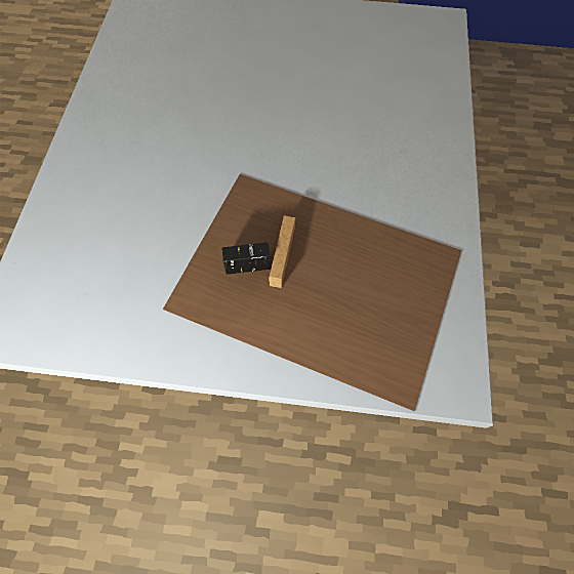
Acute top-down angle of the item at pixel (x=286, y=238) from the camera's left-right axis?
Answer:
79°
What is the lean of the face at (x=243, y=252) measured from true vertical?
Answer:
89°
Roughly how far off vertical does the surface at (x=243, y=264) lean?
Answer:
0°
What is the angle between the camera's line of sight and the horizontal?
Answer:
65°
